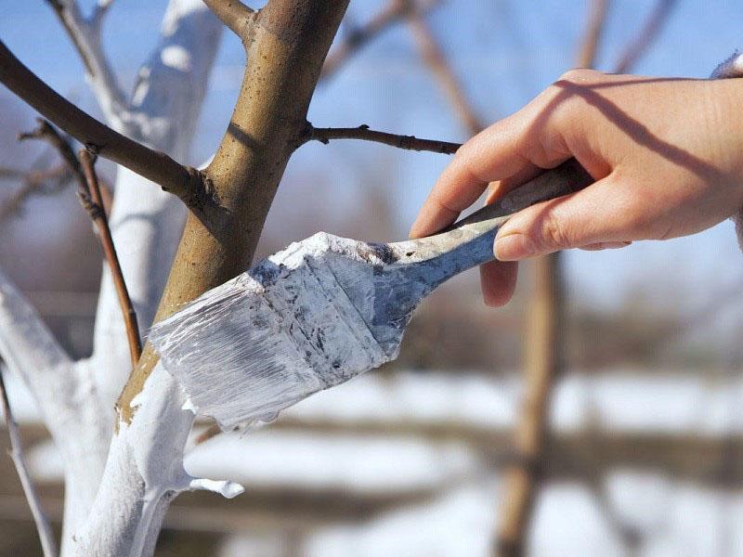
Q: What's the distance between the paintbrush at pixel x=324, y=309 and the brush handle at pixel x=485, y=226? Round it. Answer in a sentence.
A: In the real scene, the paintbrush at pixel x=324, y=309 and the brush handle at pixel x=485, y=226 are separated by 0.08 meters, point to point.
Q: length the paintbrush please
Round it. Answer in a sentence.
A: Measured end to end, the paintbrush is approximately 0.18 meters.
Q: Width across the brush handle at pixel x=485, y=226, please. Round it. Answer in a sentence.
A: A grasp on the brush handle at pixel x=485, y=226 requires a jaw opening of about 0.02 meters.
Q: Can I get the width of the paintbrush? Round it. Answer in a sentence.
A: A gripper closing on the paintbrush needs an opening of about 0.06 meters.
